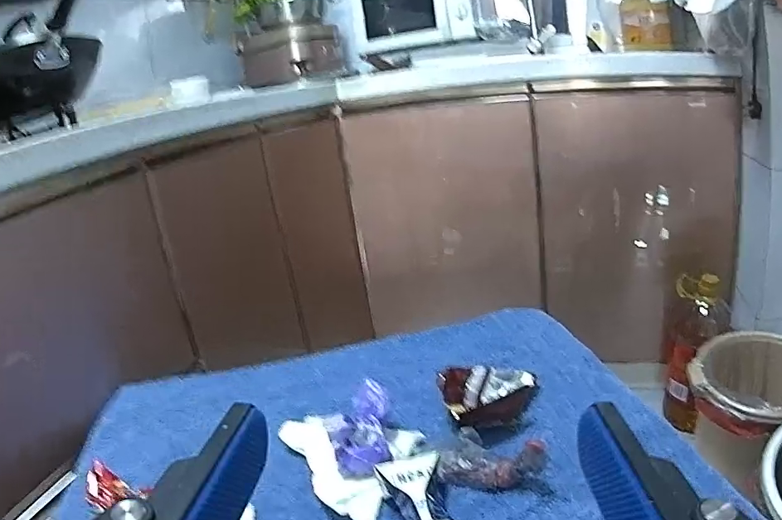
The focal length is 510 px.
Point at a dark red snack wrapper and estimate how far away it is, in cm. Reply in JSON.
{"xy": [473, 388], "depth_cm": 46.9}
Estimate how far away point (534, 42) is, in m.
1.288
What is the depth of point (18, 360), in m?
0.425
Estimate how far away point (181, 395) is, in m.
0.545
